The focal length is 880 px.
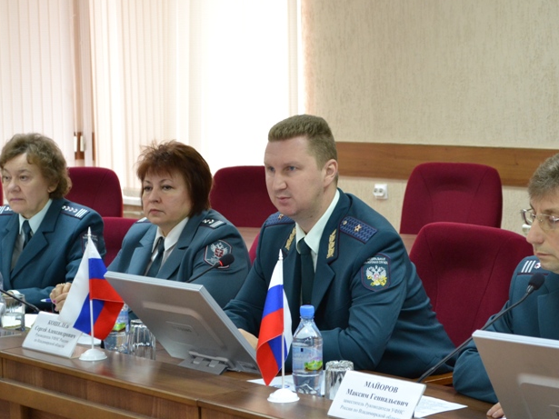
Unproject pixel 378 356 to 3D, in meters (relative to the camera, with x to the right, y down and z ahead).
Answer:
(0.26, 0.39, 2.34)

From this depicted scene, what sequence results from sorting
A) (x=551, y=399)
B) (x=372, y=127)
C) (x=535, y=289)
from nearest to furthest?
(x=551, y=399) < (x=535, y=289) < (x=372, y=127)

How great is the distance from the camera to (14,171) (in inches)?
141

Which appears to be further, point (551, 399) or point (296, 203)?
point (296, 203)

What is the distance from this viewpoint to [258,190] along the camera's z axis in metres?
4.87

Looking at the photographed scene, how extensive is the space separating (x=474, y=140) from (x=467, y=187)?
1008 mm

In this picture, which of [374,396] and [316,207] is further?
[316,207]

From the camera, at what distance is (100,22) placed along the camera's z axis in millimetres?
6927

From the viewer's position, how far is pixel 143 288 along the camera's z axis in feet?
7.05

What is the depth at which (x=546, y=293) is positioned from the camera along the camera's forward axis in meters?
2.07

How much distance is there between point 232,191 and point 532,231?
9.94 feet

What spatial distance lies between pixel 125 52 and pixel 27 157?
11.2 feet

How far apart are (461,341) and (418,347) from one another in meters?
0.39

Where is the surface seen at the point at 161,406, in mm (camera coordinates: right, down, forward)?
(-270, 452, 2032)

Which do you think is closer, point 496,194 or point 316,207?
point 316,207

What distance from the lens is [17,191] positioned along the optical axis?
357 centimetres

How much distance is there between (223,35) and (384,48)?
1.23 m

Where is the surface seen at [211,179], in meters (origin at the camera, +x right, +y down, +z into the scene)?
(-0.24, -0.11, 3.12)

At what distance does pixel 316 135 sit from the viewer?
254 centimetres

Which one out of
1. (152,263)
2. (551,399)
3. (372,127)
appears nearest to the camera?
(551,399)

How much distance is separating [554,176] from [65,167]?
2311mm

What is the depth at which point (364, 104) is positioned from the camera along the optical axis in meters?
6.07

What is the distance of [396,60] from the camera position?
5.85m
